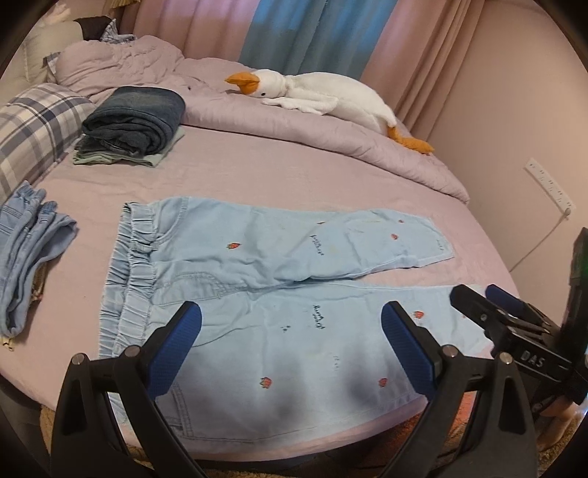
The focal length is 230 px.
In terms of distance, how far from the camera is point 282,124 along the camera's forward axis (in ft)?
1.928

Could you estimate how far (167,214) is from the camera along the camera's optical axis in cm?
24.9

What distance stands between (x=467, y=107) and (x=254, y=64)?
1.576m

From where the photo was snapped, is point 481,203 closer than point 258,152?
No

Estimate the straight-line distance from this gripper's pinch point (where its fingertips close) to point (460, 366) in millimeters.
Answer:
97

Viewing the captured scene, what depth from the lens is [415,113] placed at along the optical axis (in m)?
1.387

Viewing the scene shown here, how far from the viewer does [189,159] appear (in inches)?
16.66

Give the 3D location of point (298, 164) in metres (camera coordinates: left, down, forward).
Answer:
(-0.009, -0.188, 0.544)

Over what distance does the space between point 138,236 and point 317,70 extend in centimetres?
144.8

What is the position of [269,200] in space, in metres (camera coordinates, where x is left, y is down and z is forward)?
(0.045, -0.070, 0.405)

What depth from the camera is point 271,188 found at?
0.435 metres

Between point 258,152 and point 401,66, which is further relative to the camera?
point 401,66

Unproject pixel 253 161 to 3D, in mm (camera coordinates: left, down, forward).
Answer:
(95, -177, 488)

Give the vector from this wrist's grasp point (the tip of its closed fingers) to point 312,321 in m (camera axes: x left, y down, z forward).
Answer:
(-0.021, 0.067, 0.135)

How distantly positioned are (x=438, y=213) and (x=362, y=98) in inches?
20.94

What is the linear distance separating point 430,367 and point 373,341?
0.233 m

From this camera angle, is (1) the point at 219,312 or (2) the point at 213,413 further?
(1) the point at 219,312

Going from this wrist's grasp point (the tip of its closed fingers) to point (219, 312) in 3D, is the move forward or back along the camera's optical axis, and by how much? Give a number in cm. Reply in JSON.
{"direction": "forward", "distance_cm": 10.5}

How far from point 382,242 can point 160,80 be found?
85.0 cm

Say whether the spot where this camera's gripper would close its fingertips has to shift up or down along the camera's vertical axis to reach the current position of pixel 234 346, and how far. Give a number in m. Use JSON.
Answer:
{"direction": "down", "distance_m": 0.079}

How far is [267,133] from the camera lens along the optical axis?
59.1 centimetres

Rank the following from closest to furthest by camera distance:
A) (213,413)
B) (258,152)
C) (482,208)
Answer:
(213,413) < (258,152) < (482,208)

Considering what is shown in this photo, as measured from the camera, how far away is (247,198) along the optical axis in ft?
1.280

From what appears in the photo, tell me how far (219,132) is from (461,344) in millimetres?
758

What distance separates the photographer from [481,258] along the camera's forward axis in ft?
1.846

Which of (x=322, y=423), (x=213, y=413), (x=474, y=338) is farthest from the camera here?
(x=474, y=338)

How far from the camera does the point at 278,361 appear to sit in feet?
0.716
